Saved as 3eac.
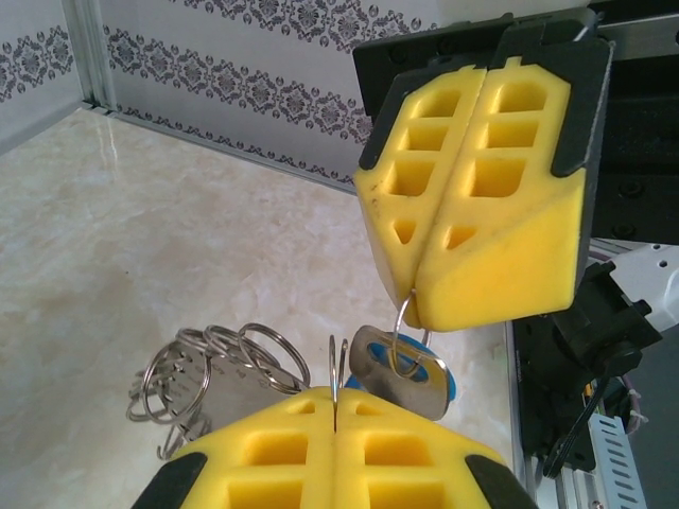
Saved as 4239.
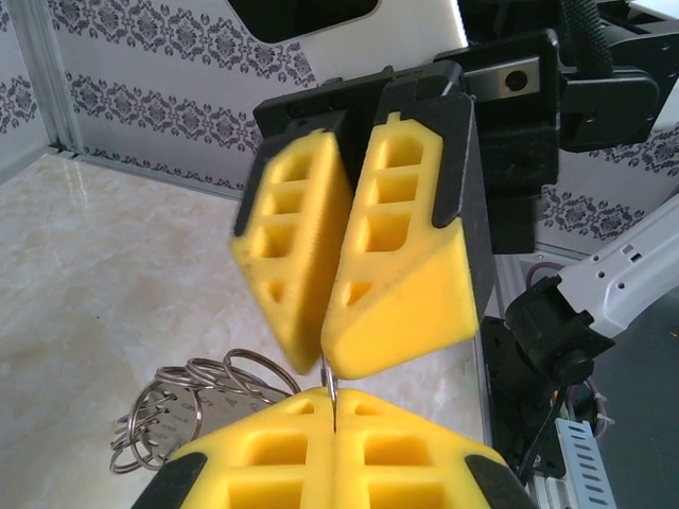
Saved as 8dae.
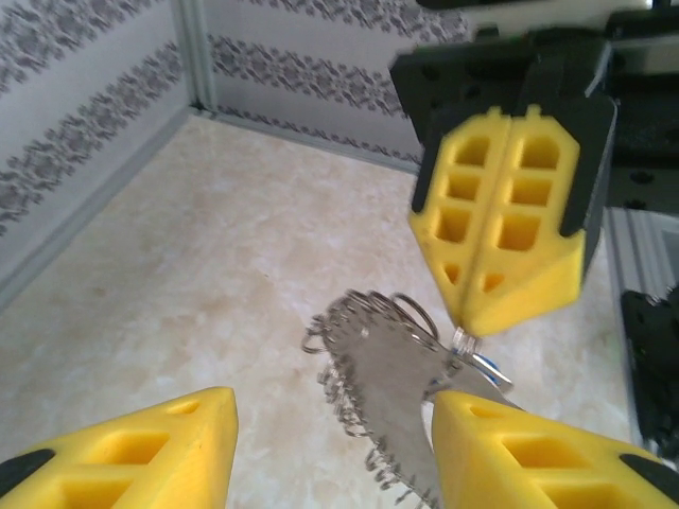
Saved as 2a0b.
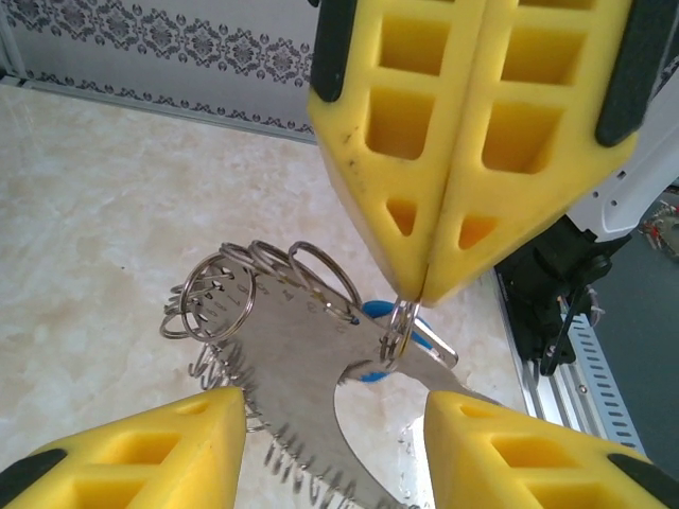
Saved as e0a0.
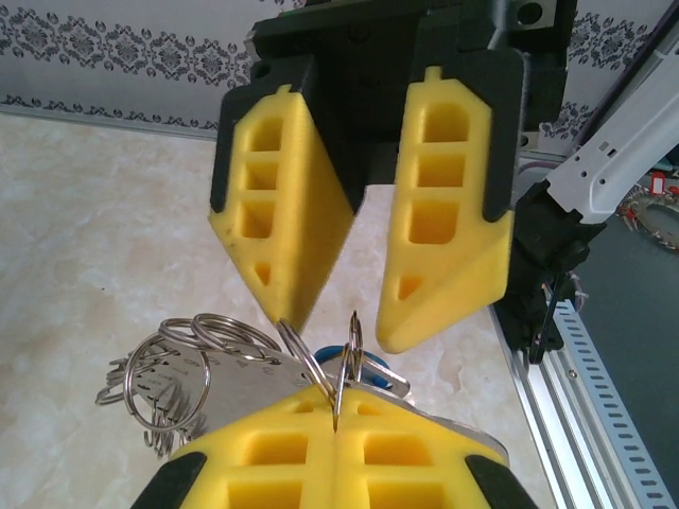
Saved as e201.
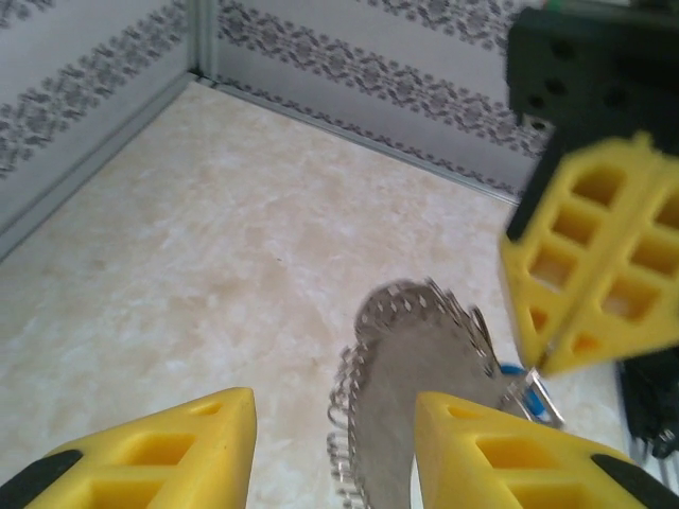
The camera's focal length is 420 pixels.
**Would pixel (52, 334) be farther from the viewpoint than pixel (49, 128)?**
no

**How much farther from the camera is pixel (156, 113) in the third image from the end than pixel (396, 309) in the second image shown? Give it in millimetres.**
521 millimetres

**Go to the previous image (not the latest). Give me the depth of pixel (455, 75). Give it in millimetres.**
98 millimetres

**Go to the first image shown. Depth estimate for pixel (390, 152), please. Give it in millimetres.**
102 millimetres

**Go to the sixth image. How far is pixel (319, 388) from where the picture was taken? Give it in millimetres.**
428 millimetres

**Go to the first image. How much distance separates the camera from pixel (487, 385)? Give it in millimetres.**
453 millimetres

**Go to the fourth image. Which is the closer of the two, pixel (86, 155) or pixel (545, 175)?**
pixel (545, 175)

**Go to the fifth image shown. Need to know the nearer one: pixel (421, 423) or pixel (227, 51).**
pixel (421, 423)

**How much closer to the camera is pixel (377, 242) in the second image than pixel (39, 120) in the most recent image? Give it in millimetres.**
374 millimetres

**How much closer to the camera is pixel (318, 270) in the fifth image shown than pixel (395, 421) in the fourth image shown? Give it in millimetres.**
278 millimetres

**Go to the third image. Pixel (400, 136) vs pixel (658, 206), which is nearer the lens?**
pixel (658, 206)

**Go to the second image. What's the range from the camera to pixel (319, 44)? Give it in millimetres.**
131 millimetres

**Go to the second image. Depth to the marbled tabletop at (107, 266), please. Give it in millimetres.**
526 millimetres

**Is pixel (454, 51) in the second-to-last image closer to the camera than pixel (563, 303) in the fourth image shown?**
yes

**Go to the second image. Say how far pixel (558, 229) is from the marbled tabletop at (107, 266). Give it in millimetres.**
696 millimetres

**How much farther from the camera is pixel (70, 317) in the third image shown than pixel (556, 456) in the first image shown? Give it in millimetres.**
80 millimetres

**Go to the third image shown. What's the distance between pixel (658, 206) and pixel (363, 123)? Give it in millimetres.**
643 millimetres

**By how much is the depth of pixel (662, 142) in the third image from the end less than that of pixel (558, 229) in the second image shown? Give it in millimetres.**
362 millimetres

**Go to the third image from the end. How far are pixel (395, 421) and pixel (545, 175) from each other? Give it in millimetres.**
382 millimetres

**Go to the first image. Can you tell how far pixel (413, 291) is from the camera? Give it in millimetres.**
83 millimetres

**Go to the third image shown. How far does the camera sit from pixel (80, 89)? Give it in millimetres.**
545 millimetres

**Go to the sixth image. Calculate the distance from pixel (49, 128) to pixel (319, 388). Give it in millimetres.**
434 millimetres

